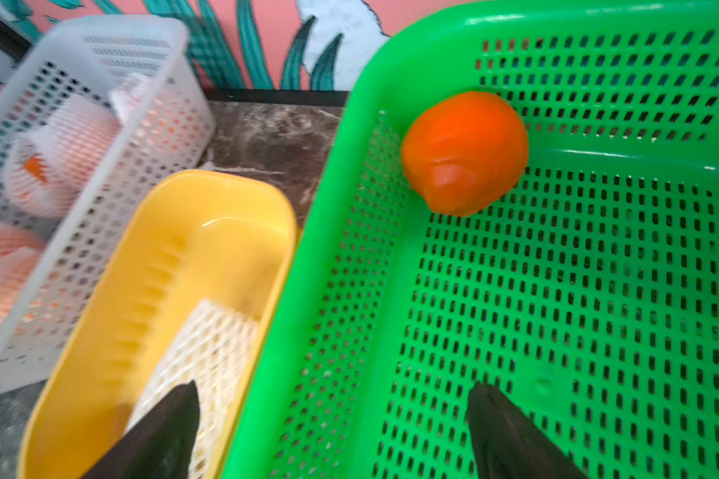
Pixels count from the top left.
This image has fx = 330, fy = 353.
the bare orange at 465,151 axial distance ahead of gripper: 5.1 in
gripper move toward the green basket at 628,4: 5.9 in right, 4.0 in up, 5.2 in forward
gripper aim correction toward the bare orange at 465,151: 3.1 in right, 1.1 in up
